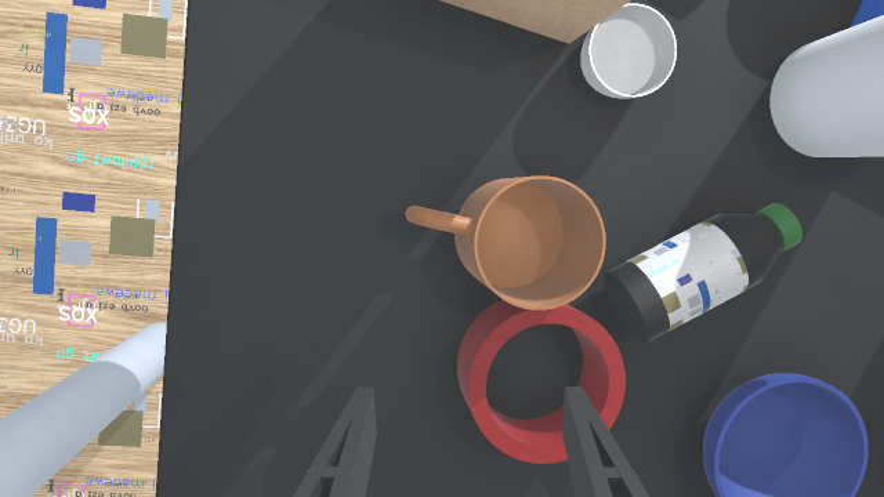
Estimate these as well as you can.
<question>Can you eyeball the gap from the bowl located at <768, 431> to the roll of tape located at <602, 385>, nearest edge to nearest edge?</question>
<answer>7 cm</answer>
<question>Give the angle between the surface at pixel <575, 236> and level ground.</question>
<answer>90 degrees</answer>
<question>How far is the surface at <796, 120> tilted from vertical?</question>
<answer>2 degrees</answer>
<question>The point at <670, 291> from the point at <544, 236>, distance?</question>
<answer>8 cm</answer>
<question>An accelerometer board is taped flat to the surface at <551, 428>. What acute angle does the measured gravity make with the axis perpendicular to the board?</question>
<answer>90 degrees</answer>
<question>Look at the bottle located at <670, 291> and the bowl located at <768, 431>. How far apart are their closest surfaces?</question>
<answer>6 cm</answer>
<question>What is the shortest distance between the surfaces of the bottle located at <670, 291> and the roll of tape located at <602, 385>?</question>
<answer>2 cm</answer>
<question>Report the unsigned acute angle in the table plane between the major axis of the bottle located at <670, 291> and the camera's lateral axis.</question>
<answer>26 degrees</answer>
